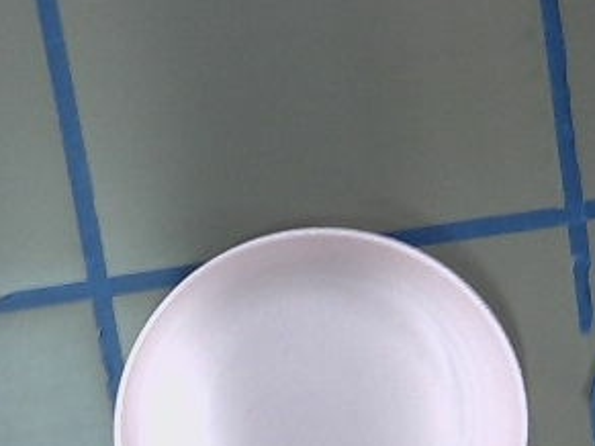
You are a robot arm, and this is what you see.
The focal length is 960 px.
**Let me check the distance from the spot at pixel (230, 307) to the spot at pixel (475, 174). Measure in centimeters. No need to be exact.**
14 centimeters.

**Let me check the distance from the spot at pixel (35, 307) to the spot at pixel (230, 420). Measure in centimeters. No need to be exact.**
11 centimeters.

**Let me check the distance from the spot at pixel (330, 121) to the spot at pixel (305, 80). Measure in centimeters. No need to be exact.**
2 centimeters.

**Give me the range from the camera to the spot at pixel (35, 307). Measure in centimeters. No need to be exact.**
47 centimeters.

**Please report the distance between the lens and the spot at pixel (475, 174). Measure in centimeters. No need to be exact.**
48 centimeters.

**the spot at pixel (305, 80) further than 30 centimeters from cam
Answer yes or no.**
Yes.

